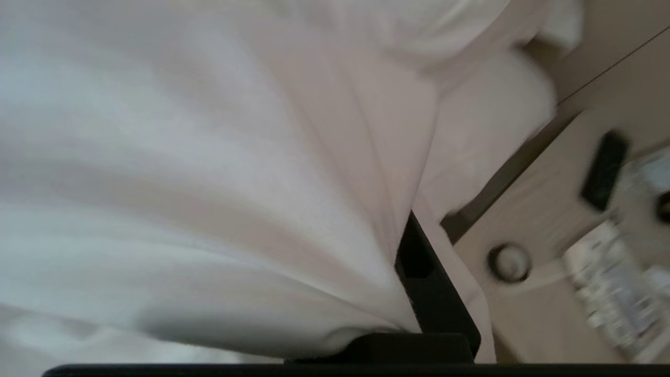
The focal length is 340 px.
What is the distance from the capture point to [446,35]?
36.2 centimetres

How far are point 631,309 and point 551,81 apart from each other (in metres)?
0.390

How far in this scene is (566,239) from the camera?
53.0 cm

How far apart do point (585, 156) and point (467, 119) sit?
0.940 ft

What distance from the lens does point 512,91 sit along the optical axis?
52.3 centimetres

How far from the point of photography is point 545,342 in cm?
46.7

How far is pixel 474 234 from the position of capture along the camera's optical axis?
0.498 metres

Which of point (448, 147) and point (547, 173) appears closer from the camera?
point (448, 147)

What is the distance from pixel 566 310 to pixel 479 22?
41.3 cm

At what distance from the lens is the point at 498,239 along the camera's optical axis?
50.4 centimetres

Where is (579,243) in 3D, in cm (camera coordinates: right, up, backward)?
(37.8, -7.8, -52.6)

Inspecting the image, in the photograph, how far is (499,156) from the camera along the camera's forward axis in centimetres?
49.4

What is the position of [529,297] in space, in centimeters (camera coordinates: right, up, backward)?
(27.6, -14.8, -48.4)

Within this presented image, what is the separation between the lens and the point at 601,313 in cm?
49.4

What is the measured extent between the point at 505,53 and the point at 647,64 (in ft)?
0.697

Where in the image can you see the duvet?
(209,183)

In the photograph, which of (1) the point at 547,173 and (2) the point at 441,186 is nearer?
(2) the point at 441,186
